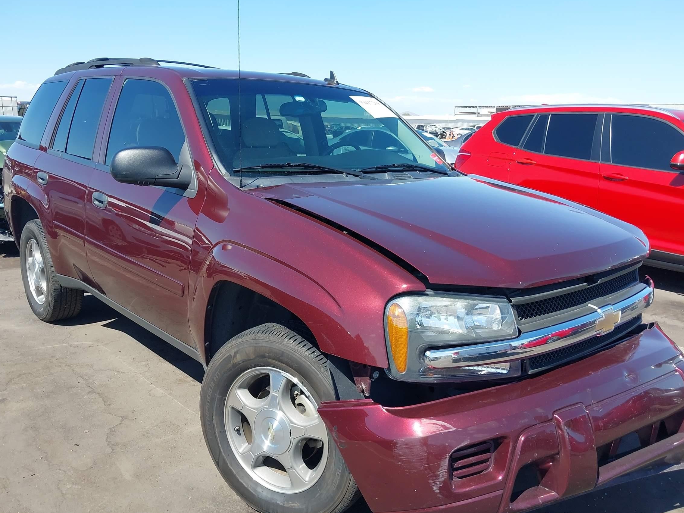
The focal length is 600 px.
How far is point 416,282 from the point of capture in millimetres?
1994

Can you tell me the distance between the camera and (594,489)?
2.08 metres

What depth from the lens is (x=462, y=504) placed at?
189 cm

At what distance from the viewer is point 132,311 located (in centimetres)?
349

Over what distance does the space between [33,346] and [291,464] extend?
2869 millimetres

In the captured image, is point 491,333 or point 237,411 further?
point 237,411

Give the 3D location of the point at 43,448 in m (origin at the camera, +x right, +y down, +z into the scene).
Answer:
(-1.53, 0.98, 3.04)

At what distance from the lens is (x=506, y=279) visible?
6.67 feet

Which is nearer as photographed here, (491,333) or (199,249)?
(491,333)

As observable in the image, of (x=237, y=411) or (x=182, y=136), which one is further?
(x=182, y=136)

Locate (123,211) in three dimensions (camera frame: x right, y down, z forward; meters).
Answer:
(-1.21, -0.25, 3.29)

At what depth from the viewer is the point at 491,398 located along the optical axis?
1970 millimetres

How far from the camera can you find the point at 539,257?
2.16 metres

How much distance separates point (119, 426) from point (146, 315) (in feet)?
2.04

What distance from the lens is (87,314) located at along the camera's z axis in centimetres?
512

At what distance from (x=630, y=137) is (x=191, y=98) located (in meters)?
5.04

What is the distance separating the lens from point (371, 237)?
218 cm

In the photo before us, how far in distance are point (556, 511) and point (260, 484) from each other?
130 cm

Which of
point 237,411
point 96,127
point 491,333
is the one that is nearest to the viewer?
point 491,333

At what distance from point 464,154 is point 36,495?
645 centimetres

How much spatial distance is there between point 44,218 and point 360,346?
318 cm

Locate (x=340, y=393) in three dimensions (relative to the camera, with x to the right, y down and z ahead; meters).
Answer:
(-0.01, 0.48, 2.10)

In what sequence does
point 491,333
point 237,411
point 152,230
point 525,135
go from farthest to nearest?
point 525,135
point 152,230
point 237,411
point 491,333
